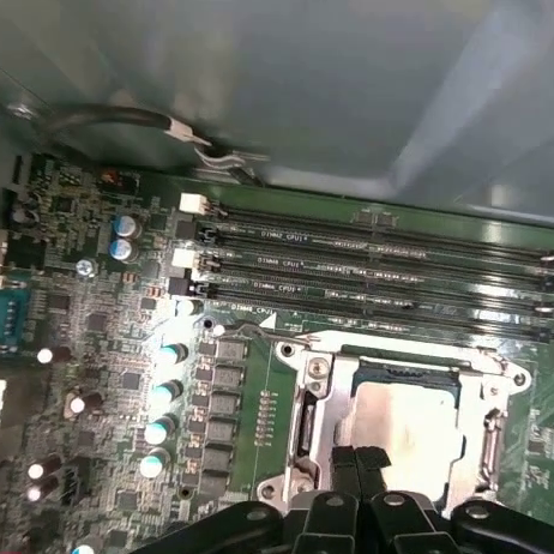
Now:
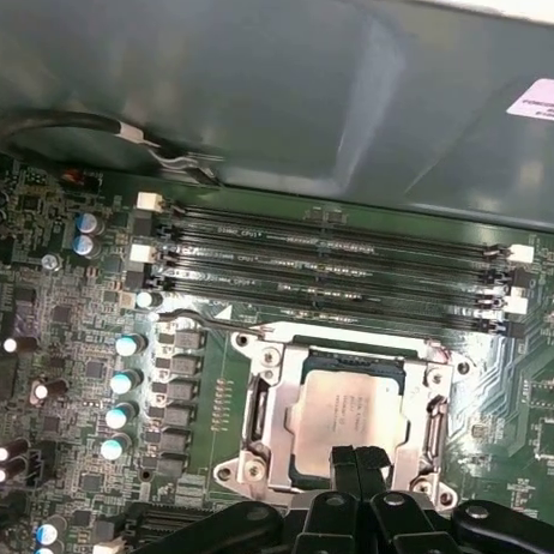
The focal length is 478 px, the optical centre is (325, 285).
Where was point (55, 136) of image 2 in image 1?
[99, 133]
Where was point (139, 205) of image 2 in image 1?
[182, 207]
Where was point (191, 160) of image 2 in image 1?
[238, 159]
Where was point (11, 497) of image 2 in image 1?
[44, 516]
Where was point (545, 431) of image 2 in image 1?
out of view
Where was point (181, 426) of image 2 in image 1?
[224, 441]
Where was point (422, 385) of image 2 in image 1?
[478, 398]
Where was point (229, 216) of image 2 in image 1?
[273, 219]
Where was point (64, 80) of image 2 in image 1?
[120, 72]
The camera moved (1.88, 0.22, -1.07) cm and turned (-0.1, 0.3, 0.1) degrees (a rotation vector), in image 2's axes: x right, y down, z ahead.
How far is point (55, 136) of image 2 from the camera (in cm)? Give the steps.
In image 1: (99, 133)
Lens distortion: small
Without the rotation = (99, 133) rotated by (0.1, -0.3, -0.1) degrees = (96, 132)
Parallax in x = 96 - 55 = 41 px
Pixels from centre = 96 - 325 = -229 px
Depth = (focal length * move right - pixels from centre * move ahead) / parallax = (478 * 1.88 - (-229) * (-1.07)) / 41 = (898.64 - 245.03) / 41 = 653.61 / 41 = 15.9 cm
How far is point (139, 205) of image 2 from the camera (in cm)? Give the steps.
In image 1: (182, 207)
Lens distortion: small
Without the rotation = (182, 207) rotated by (0.1, -0.3, -0.1) degrees = (179, 206)
Parallax in x = 179 - 139 = 40 px
Pixels from centre = 179 - 325 = -146 px
Depth = (focal length * move right - pixels from centre * move ahead) / parallax = (478 * 1.88 - (-146) * (-1.07)) / 40 = (898.64 - 156.22) / 40 = 742.42 / 40 = 18.6 cm
